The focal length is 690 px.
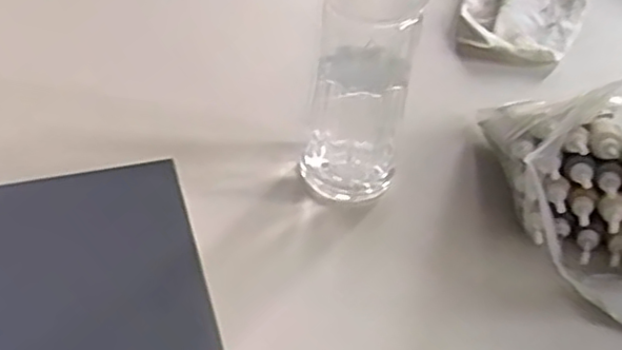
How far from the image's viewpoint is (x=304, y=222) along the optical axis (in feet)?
1.608

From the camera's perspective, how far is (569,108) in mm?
459

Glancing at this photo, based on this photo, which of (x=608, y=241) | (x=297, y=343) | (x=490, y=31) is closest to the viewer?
(x=297, y=343)

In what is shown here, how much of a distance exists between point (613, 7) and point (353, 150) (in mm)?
400

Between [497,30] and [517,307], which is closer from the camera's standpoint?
[517,307]

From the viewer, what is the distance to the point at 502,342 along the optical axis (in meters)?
0.439

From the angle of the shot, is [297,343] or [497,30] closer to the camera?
[297,343]

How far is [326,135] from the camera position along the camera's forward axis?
1.609 ft

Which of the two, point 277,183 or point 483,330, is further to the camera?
point 277,183

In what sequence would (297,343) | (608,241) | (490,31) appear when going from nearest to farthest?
1. (297,343)
2. (608,241)
3. (490,31)

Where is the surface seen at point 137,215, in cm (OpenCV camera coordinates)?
(-11.5, 2.7, 44.0)

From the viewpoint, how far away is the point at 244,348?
430mm

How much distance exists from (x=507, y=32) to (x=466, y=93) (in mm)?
93

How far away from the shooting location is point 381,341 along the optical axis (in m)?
0.440

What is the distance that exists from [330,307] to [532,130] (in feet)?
0.576

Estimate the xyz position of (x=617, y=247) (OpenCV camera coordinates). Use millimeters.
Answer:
(194, 48, 482)

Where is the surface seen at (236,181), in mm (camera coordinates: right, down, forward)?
(-58, 6, 521)

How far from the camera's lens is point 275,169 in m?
0.524

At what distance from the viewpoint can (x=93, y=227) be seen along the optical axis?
1.434 feet

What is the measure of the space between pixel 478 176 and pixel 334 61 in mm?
147

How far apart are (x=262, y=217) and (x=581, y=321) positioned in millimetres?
212

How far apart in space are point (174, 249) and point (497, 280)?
0.699 feet

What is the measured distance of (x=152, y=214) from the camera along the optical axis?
1.447 ft
